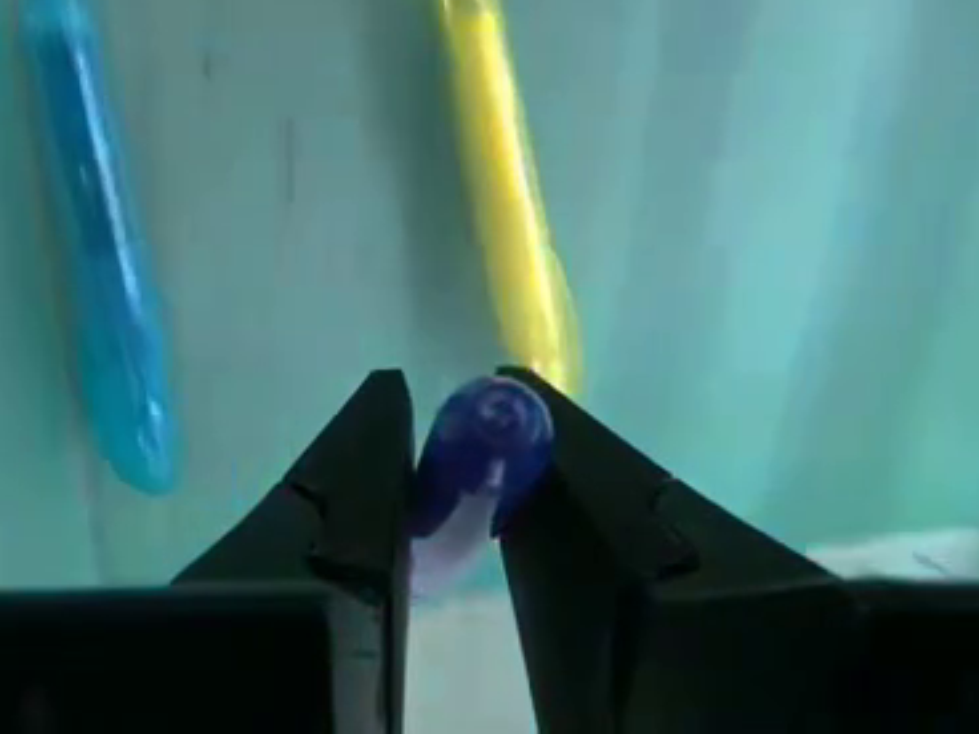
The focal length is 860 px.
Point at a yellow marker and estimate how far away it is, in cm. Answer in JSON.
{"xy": [501, 171], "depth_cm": 14.8}
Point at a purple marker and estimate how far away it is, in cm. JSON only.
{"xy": [472, 440], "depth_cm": 8.2}
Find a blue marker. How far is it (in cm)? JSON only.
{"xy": [99, 232], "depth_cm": 14.2}
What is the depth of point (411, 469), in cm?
8.3
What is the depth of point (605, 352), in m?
0.18
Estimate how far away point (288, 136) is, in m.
0.15
